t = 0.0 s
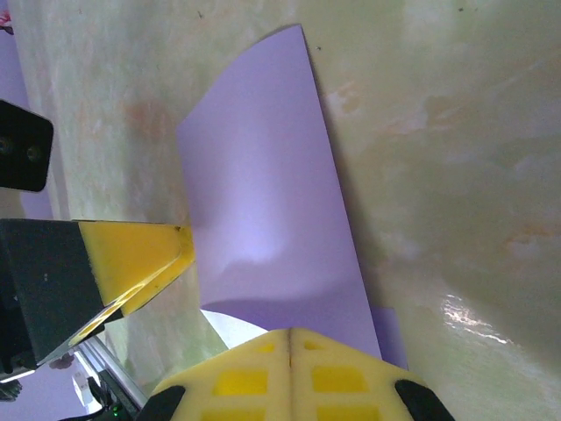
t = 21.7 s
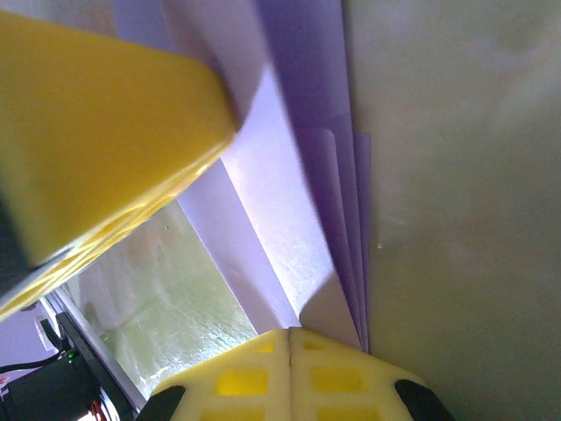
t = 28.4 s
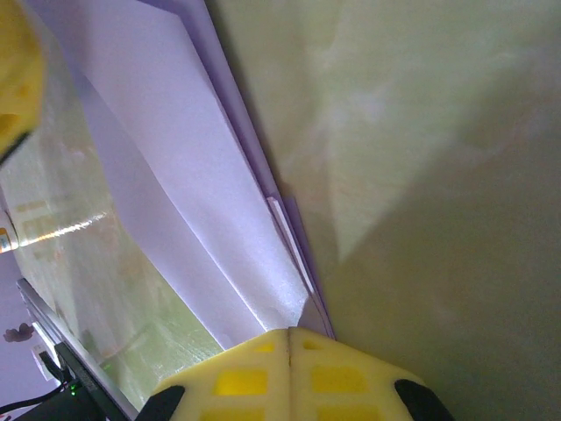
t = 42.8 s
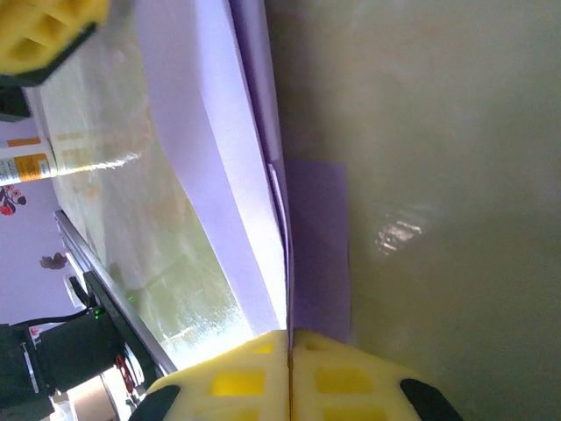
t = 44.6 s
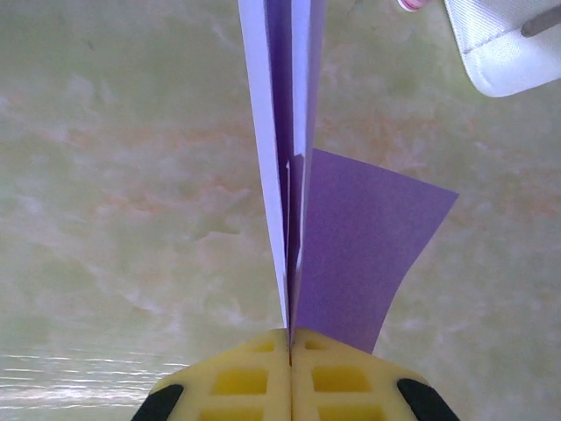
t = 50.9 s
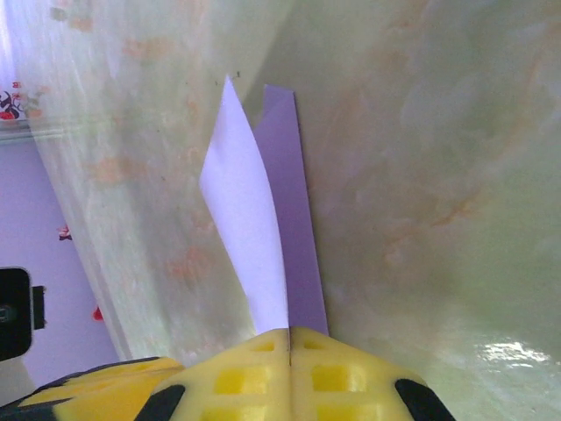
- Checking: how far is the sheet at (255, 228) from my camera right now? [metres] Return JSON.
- {"estimate_m": 0.144}
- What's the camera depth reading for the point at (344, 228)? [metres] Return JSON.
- {"estimate_m": 0.114}
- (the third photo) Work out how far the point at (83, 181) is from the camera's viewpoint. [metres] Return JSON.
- {"estimate_m": 0.175}
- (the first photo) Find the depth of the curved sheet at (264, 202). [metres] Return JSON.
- {"estimate_m": 0.142}
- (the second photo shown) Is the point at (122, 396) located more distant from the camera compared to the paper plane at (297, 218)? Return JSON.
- {"estimate": true}
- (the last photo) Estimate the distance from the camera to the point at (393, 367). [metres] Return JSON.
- {"estimate_m": 0.068}
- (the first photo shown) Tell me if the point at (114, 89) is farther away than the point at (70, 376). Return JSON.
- {"estimate": false}
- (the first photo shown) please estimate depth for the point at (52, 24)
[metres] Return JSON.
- {"estimate_m": 0.338}
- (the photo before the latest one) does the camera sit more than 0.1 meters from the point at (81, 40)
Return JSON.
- {"estimate": true}
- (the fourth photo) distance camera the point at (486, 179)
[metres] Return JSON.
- {"estimate_m": 0.053}
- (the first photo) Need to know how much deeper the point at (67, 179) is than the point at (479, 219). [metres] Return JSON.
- {"estimate_m": 0.325}
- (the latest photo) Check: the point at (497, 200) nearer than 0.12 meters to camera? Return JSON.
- {"estimate": true}
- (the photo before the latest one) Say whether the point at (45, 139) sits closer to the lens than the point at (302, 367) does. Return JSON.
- {"estimate": false}
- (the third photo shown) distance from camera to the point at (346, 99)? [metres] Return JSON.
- {"estimate_m": 0.062}
